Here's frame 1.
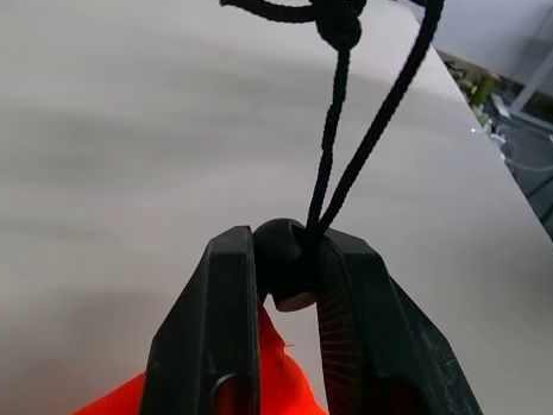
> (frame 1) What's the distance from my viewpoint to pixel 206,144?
23.0 centimeters
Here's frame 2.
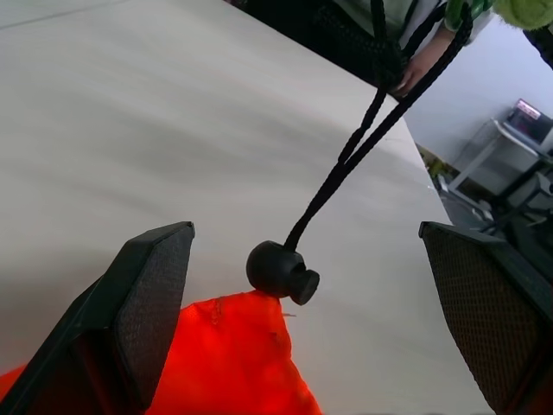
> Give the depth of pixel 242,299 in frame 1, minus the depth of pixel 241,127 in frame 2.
-19.0 centimeters
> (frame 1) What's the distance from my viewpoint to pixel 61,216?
16.6 centimeters
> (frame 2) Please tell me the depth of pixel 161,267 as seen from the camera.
7.7 centimeters
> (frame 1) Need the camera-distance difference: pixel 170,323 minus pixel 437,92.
-33.6 centimeters
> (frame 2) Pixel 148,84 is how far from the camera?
24.3 centimeters
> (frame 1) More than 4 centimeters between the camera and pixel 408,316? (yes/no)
yes
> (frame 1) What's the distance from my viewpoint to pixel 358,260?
8.0 centimeters
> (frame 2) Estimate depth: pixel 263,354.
12.0 centimeters
